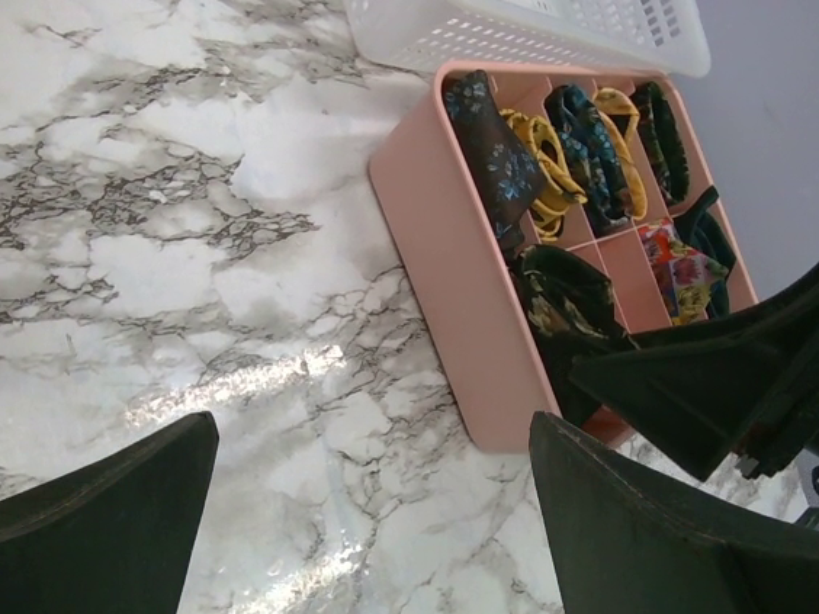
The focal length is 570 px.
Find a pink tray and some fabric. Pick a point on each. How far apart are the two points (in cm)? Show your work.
Pink tray: at (429, 199), depth ≈ 32.5 cm
Fabric: at (658, 131), depth ≈ 47.6 cm
Offset in the image plane ≈ 22.7 cm
Depth offset = 47.6 - 32.5 = 15.1 cm
Straight-line distance = √(offset in the image plane² + depth offset²) = √(22.7² + 15.1²) = 27.3 cm
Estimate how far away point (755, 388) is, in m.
0.240
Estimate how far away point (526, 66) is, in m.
0.355
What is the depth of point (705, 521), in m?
0.077
